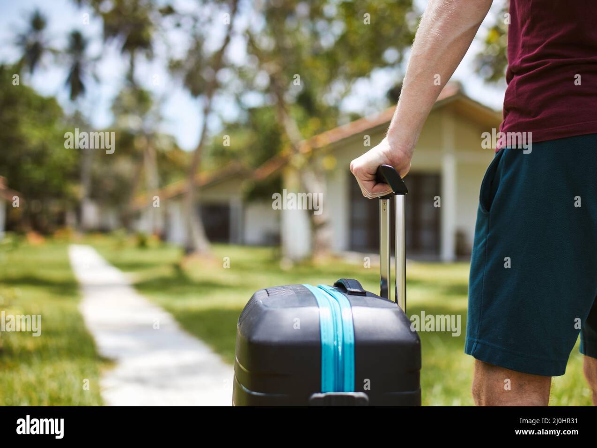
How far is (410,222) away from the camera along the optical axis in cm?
1727

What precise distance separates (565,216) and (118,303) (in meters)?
7.31

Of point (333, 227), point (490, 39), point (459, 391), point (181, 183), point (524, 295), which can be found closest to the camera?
point (524, 295)

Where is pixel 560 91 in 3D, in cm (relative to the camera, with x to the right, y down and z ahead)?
(61, -31, 124)

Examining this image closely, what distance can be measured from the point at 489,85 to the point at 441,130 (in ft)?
25.1

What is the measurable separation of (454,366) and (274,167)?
1224 cm

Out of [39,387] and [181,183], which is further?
[181,183]

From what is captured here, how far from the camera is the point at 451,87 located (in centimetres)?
1377

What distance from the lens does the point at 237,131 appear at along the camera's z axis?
34616 millimetres

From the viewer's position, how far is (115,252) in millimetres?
20594

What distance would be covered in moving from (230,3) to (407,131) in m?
12.4

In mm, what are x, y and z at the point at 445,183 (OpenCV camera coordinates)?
(4113, -1116, 14775)

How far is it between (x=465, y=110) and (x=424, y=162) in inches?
78.5

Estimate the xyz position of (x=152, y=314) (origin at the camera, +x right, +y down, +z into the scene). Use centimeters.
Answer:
(-186, 115, 677)

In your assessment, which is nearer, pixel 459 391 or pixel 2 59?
pixel 459 391

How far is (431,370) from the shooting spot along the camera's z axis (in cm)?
383

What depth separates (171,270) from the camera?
41.6 feet

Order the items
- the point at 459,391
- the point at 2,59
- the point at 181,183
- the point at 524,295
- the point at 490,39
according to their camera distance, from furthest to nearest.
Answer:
the point at 181,183 > the point at 2,59 > the point at 490,39 > the point at 459,391 > the point at 524,295

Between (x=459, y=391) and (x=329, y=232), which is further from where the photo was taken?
(x=329, y=232)

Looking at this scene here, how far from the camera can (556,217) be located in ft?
3.92

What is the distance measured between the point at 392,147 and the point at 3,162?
110 feet

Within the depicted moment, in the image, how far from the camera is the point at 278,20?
13.6 metres

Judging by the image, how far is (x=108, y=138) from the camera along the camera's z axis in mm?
7814
